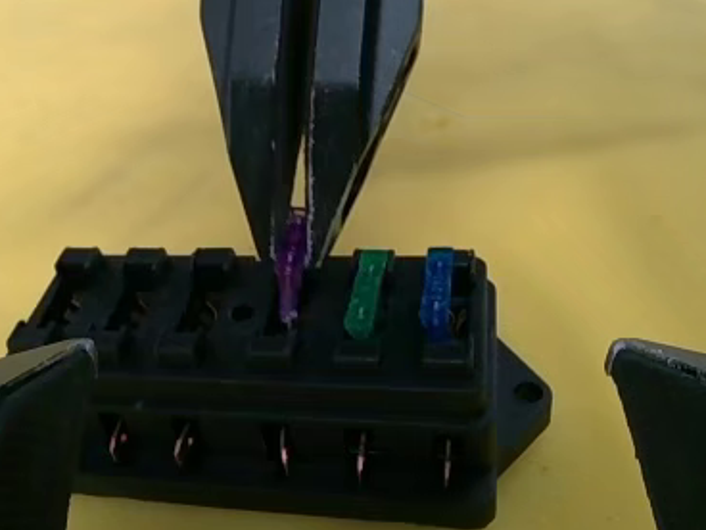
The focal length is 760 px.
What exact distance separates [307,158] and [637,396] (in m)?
0.07

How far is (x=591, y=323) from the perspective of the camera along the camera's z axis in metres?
0.17

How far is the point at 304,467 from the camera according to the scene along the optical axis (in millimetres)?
137

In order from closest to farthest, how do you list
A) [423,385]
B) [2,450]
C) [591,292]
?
[2,450] < [423,385] < [591,292]

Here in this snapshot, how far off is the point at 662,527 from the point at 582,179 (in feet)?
0.44

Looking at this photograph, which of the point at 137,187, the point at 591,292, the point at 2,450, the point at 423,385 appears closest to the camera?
the point at 2,450

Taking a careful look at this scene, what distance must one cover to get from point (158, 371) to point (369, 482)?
4.3cm

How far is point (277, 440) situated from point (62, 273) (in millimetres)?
54

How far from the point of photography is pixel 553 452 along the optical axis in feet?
0.48

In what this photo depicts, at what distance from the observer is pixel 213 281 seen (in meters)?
0.14

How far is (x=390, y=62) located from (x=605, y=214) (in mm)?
97

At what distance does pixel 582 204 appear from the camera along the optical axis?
0.20 meters

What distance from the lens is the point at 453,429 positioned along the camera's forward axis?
0.12 meters

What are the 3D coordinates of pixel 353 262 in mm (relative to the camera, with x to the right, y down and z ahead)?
(0, 0, 141)

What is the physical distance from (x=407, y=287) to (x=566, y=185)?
0.295 ft

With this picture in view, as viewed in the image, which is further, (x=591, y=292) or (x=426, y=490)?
(x=591, y=292)

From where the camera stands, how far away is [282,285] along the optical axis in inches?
5.41

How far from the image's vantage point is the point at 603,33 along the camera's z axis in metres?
0.28

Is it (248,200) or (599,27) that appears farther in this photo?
(599,27)

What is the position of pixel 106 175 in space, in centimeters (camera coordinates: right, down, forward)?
(-7.8, -2.8, 23.4)

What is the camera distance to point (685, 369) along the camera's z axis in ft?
0.29

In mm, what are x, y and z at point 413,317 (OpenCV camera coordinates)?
(10, 9, 133)
